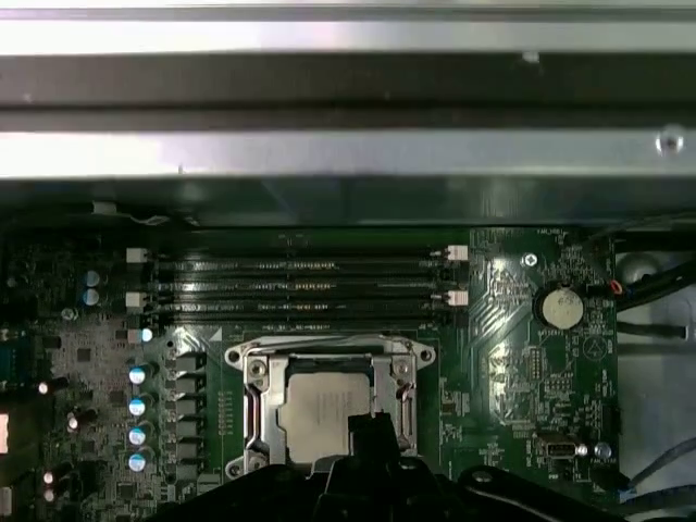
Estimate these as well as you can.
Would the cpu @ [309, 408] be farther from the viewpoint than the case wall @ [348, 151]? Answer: Yes.
